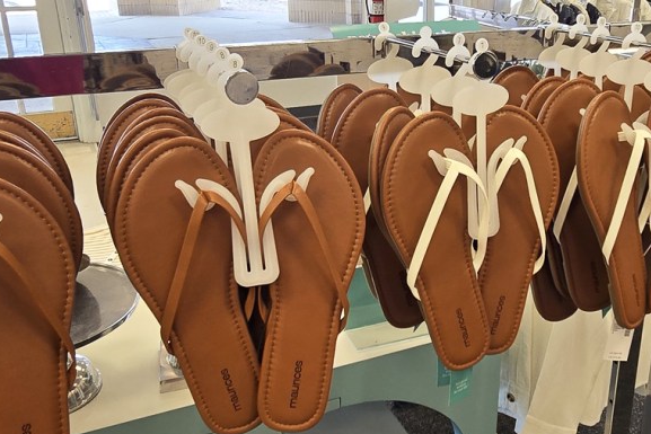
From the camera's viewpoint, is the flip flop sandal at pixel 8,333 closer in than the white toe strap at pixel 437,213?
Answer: yes
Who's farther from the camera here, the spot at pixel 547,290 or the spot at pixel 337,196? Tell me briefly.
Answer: Farther: the spot at pixel 547,290
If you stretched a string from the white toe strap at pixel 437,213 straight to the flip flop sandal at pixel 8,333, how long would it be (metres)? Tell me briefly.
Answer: Around 0.382 meters.
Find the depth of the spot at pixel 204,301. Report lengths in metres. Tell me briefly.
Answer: 0.688 meters, roughly.
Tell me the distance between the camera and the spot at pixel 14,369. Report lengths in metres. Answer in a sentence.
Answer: The spot at pixel 14,369 sits about 0.625 meters away.
